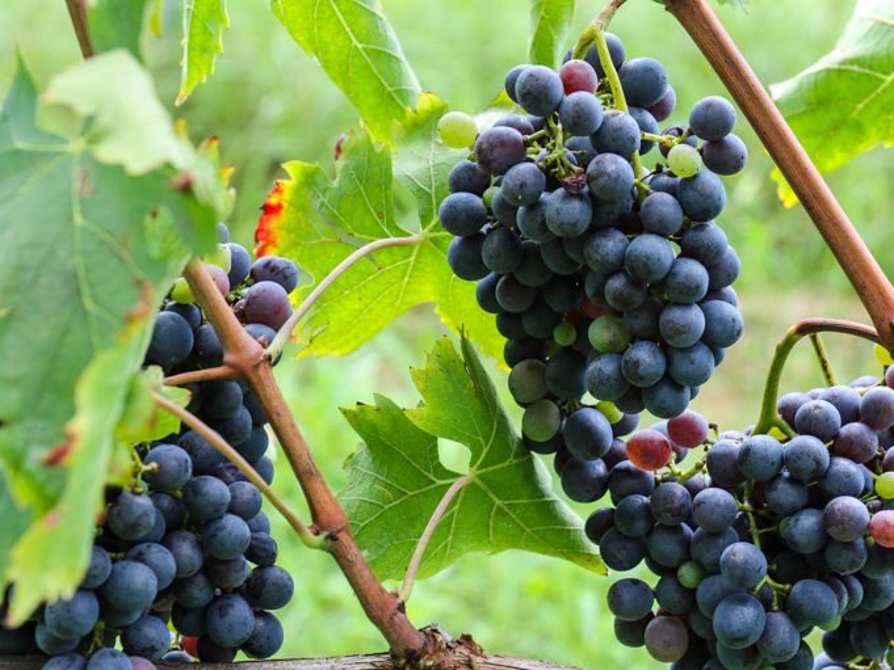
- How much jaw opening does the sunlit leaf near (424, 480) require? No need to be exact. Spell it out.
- eight centimetres
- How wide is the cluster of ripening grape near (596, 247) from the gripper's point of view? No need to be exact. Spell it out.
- nine centimetres
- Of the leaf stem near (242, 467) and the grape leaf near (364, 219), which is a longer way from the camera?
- the grape leaf
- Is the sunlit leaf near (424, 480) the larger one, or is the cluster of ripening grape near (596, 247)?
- the cluster of ripening grape
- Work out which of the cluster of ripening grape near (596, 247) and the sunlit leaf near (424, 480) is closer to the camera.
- the cluster of ripening grape
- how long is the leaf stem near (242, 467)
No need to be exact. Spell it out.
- seven centimetres
